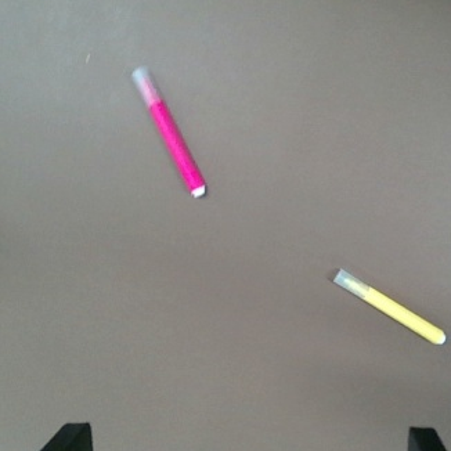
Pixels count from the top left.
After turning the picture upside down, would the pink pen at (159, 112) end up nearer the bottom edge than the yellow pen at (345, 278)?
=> yes
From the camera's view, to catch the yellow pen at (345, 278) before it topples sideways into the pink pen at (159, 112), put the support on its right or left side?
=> left
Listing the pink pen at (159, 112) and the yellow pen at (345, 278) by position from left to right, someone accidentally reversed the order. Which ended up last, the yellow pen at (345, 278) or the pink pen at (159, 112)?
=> the pink pen
